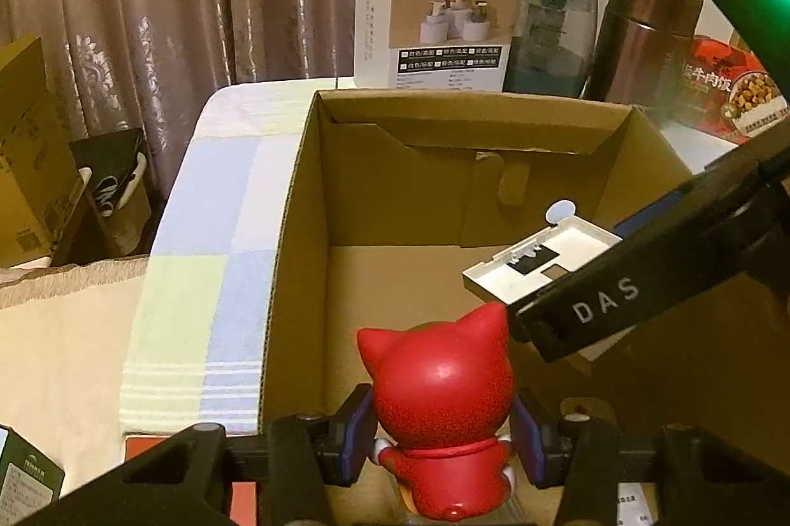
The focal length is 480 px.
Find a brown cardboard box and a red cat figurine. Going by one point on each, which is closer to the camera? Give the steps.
Brown cardboard box: pixel (410, 188), depth ≈ 31.7 cm
Red cat figurine: pixel (442, 381), depth ≈ 12.9 cm
Depths: 12.9 < 31.7
Closer to the camera: red cat figurine
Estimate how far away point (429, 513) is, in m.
0.126
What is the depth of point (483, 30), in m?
0.417
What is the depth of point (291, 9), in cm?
110.8
